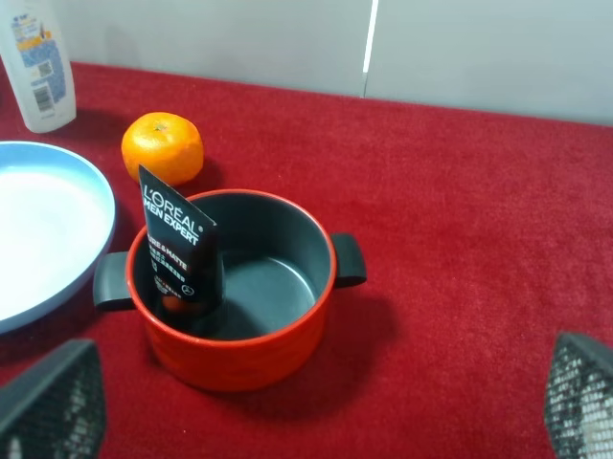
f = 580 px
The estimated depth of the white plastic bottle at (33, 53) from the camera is 54 centimeters.
